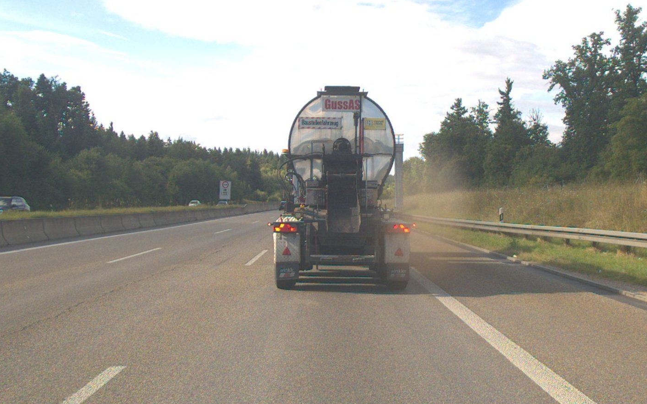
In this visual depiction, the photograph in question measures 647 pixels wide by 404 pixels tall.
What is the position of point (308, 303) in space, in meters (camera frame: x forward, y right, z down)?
(11.53, -0.24, 1.49)

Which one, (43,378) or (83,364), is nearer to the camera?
(43,378)

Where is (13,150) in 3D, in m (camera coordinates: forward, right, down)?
(75.72, -31.20, -5.00)

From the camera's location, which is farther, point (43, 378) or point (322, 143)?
point (322, 143)

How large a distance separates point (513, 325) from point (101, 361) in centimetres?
522

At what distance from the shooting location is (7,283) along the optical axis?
14.0m

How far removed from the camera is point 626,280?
590 inches

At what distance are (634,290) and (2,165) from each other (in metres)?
72.2

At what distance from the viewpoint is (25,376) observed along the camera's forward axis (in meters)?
6.63

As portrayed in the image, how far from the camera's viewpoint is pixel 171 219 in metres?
49.9

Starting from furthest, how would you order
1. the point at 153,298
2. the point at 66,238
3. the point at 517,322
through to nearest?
the point at 66,238, the point at 153,298, the point at 517,322

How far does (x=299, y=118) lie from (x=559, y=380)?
797cm

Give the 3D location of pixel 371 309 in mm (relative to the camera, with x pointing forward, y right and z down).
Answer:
(10908, 707, 1506)

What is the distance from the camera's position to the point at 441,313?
10.4m

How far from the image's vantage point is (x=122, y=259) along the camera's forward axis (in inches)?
779

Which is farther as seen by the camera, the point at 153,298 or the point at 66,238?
the point at 66,238

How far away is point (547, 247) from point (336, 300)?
12174 millimetres

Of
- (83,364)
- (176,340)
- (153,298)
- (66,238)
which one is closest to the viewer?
(83,364)

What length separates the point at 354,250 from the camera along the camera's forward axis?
15.0 m

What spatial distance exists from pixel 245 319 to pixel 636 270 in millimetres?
9125

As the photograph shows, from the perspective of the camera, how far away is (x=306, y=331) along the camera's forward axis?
29.6 feet

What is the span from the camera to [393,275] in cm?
1291

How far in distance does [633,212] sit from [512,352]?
1903 centimetres
